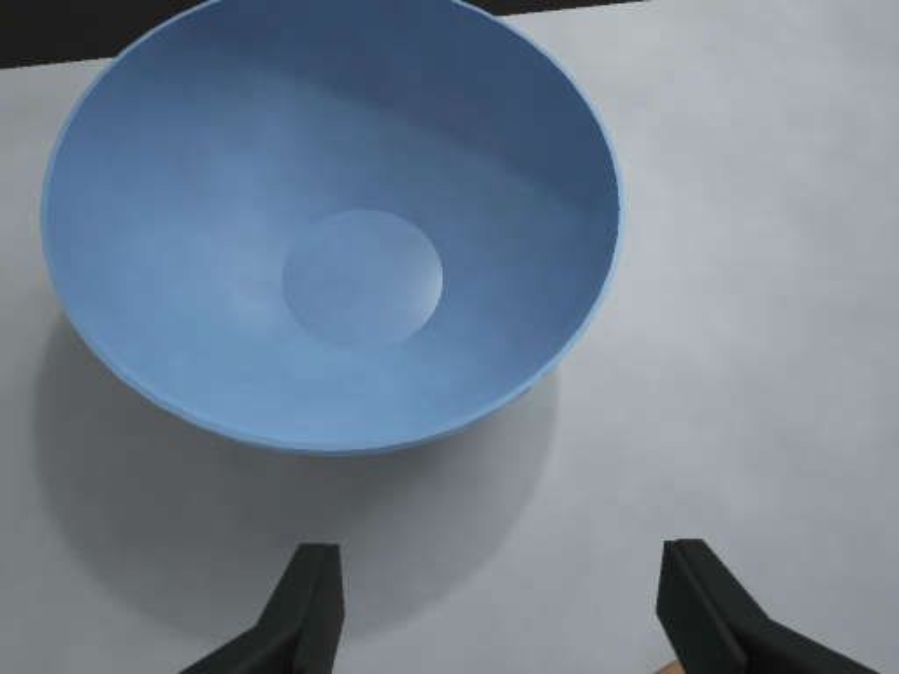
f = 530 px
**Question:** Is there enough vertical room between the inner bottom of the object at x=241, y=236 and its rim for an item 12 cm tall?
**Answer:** No

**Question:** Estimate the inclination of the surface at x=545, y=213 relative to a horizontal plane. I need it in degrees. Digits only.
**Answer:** 54

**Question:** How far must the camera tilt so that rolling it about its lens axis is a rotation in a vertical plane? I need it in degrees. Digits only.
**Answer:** 67

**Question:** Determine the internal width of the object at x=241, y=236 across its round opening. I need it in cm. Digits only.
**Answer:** 18

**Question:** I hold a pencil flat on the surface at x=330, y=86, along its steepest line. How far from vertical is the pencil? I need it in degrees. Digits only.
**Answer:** 34

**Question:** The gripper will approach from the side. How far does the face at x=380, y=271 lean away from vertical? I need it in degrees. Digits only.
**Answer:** 90

